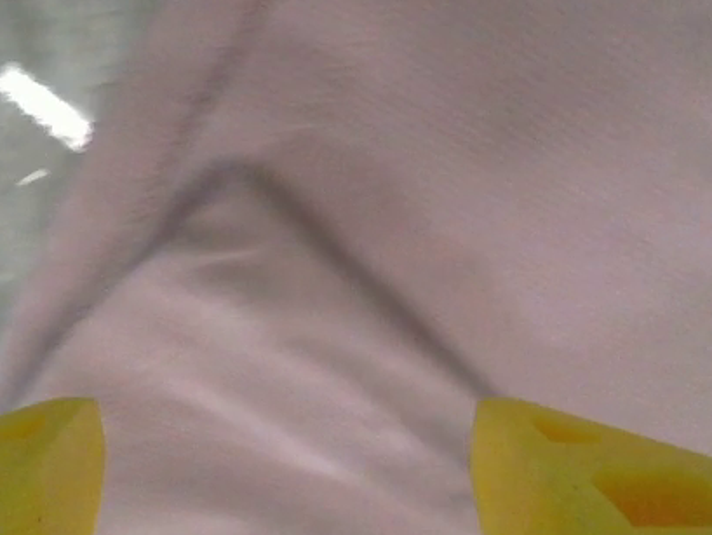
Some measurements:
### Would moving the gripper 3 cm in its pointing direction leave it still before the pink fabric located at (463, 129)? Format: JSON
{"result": true}

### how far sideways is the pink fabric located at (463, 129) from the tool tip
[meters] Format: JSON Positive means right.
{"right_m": 0.031}

